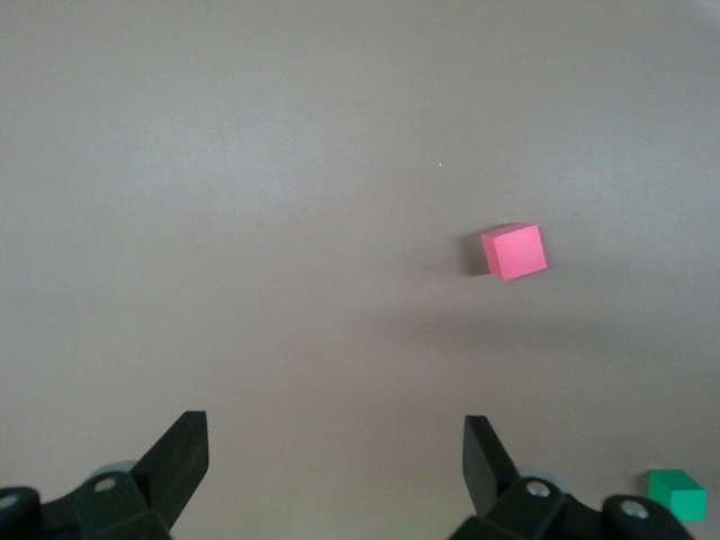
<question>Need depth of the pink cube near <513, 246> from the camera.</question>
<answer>22.1 in.</answer>
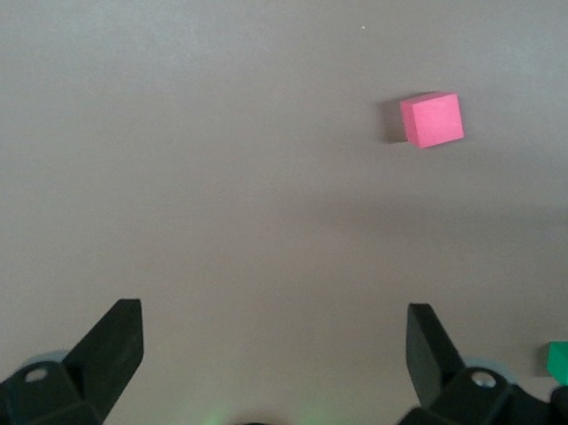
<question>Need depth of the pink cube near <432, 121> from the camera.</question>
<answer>22.8 in.</answer>
